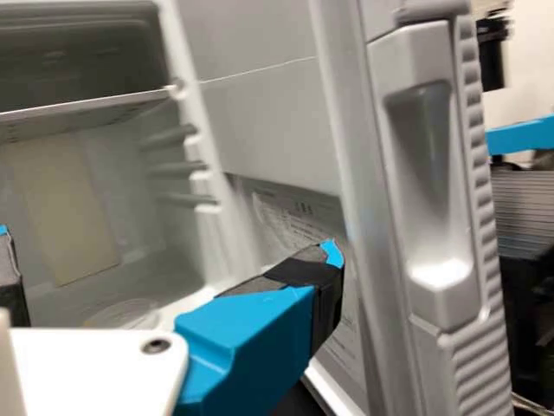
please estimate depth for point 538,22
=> 93.6 centimeters
